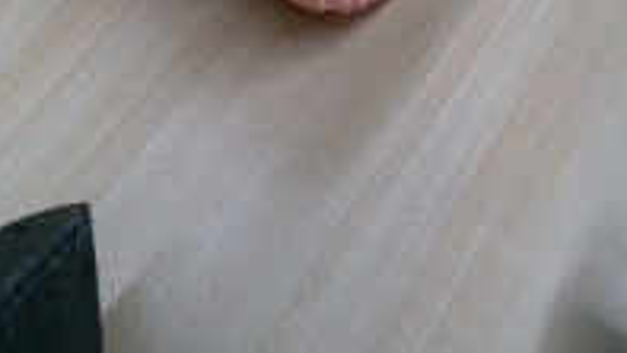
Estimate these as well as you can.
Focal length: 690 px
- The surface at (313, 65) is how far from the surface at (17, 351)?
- 77 mm
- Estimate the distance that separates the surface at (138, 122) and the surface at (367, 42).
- 45 mm
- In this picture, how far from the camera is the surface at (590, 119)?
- 123 mm
